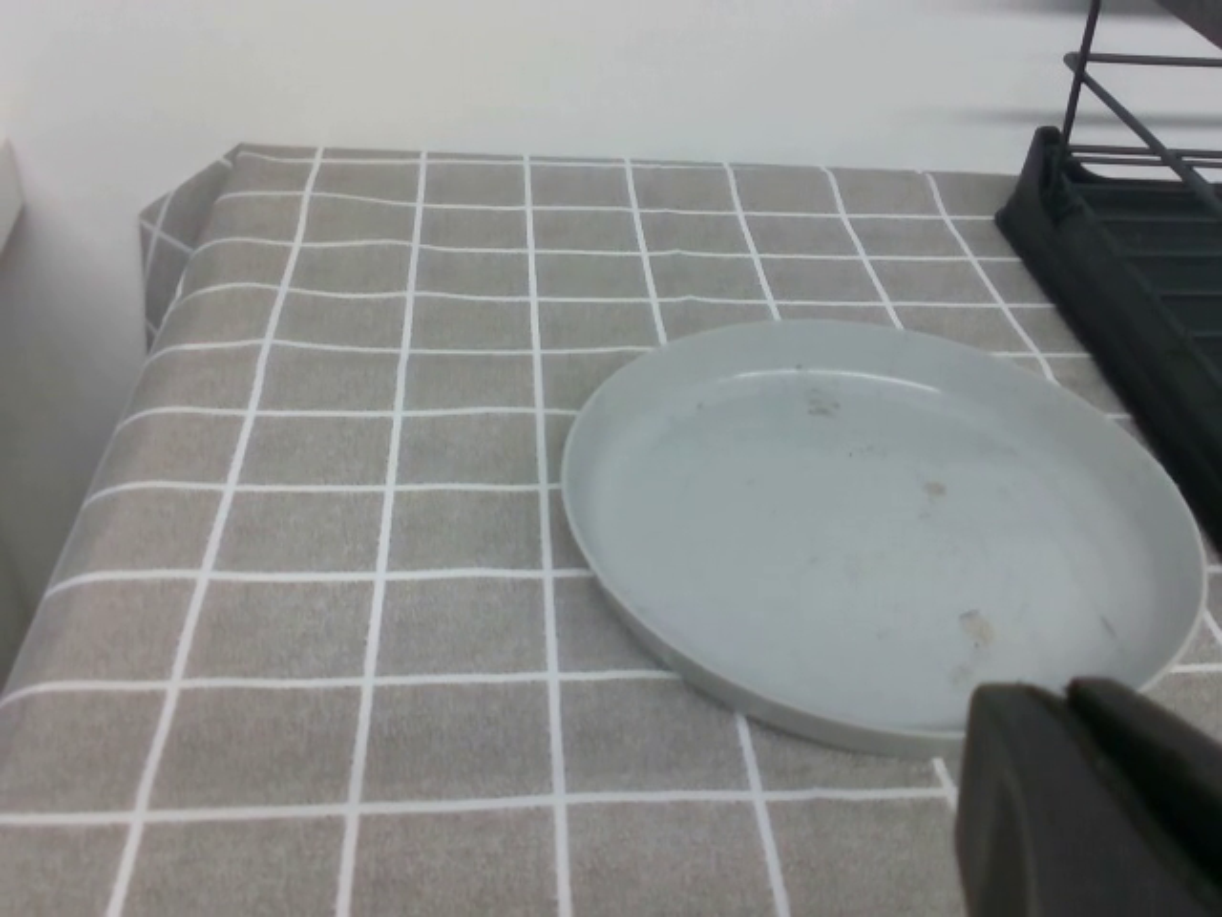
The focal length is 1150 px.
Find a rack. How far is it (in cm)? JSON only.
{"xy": [1121, 249], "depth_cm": 46.6}
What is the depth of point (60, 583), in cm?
34.3
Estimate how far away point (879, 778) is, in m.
0.298
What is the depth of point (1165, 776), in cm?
9.1
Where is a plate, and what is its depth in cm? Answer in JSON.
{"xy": [850, 524], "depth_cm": 37.4}
